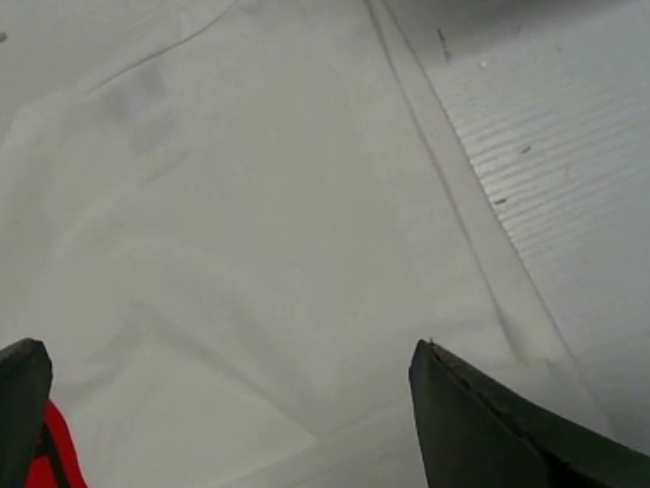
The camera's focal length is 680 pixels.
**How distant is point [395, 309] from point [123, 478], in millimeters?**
approx. 153mm

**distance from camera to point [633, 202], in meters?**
approx. 0.263m

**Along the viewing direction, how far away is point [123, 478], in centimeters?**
approx. 30.9cm

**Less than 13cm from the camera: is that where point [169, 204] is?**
no

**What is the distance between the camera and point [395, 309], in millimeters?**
approx. 282mm

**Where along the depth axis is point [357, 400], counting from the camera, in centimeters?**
approx. 28.3cm

